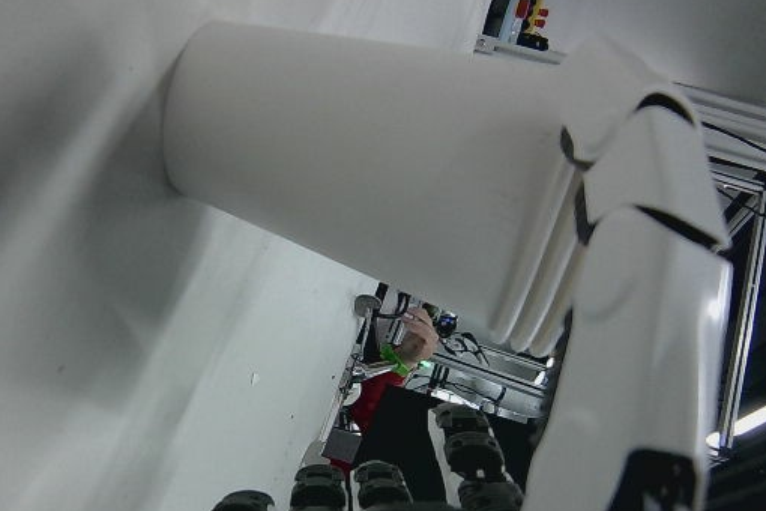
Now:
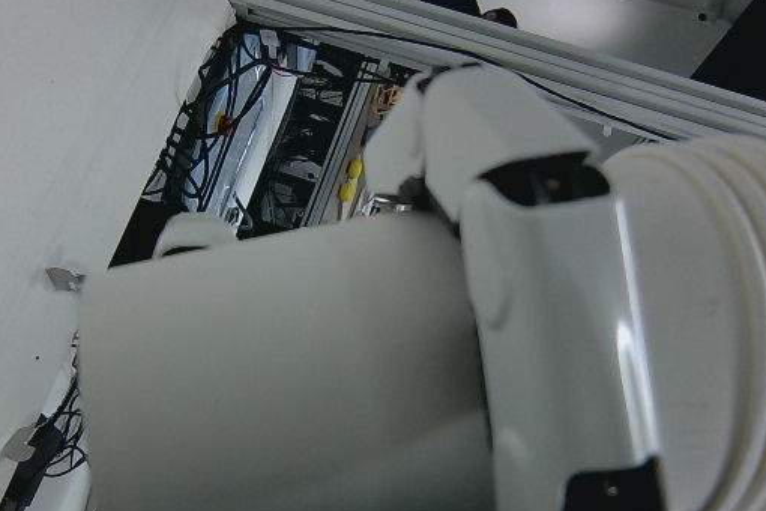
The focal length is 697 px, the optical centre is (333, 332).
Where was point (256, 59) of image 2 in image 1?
hidden
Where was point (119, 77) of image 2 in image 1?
hidden
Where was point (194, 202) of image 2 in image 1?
hidden
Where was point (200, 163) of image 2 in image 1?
hidden
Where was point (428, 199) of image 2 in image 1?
on the gripper
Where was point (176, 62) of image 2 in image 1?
hidden
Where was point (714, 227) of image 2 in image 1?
out of view
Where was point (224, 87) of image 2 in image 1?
hidden
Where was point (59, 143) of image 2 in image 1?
hidden
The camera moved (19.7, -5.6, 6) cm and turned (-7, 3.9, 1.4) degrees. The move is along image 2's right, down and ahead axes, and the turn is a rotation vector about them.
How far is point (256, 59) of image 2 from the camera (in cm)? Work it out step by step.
In image 1: hidden, so can't triangulate
Depth ~ 85.3 cm
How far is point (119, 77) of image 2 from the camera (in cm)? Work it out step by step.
In image 1: hidden, so can't triangulate
Depth ~ 54.9 cm
